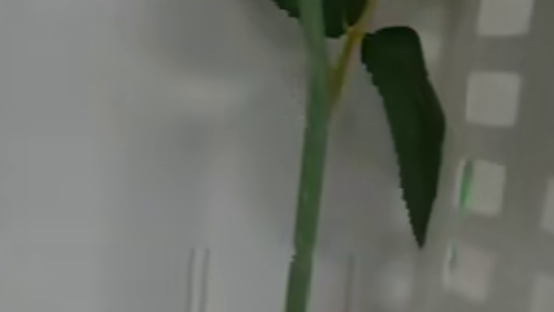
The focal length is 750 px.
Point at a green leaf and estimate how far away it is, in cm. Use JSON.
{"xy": [415, 120], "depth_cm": 19.9}
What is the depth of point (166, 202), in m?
0.203
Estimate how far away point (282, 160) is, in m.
0.212
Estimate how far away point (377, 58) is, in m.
0.195
